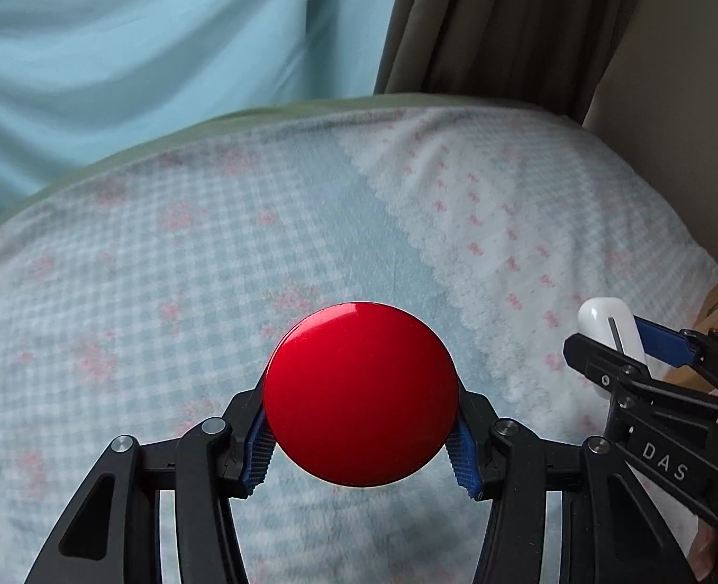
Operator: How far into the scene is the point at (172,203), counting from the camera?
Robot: 28.2 centimeters.
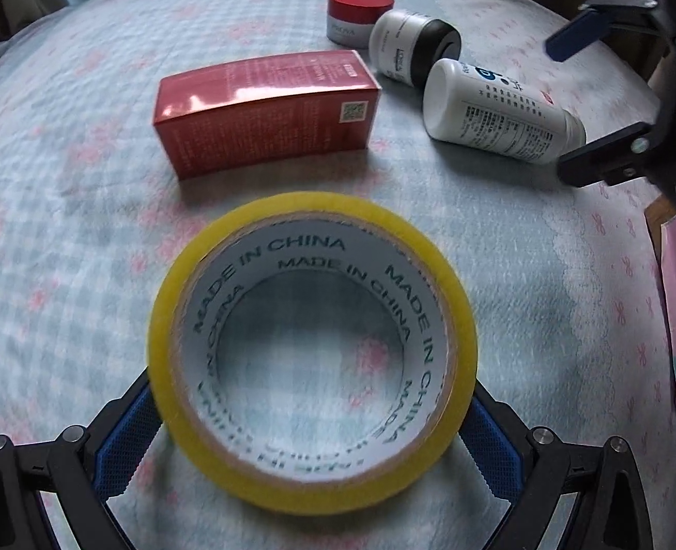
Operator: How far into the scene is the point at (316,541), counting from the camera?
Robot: 8.7 centimeters.
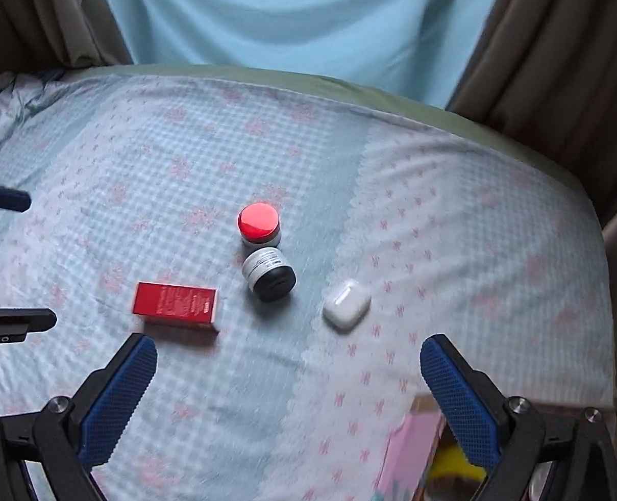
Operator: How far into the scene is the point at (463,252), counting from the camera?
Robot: 42.5 centimeters.
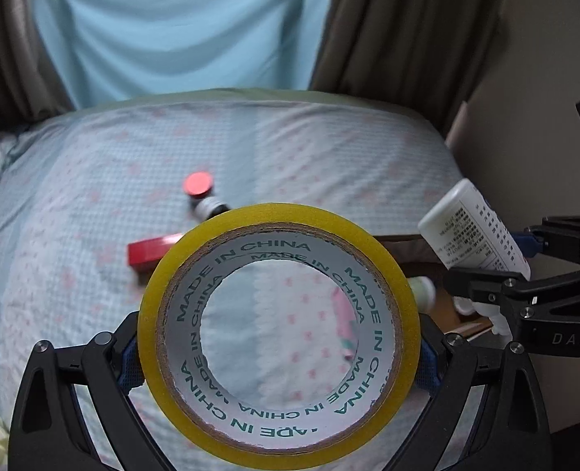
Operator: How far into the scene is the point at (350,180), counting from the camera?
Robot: 52.1 centimeters.
